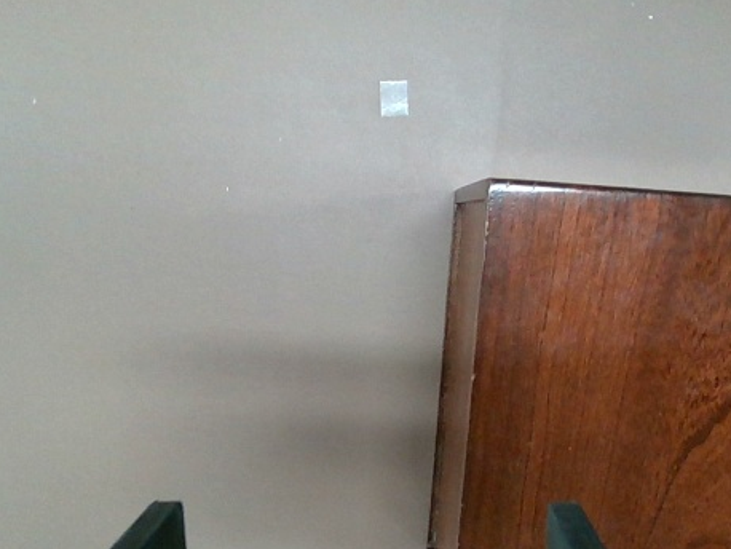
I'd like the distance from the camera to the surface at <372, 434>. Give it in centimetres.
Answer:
56.6
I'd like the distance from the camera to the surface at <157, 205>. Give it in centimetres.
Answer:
55.5
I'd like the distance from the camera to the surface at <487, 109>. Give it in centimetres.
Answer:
53.7
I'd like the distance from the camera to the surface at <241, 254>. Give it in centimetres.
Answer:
55.6
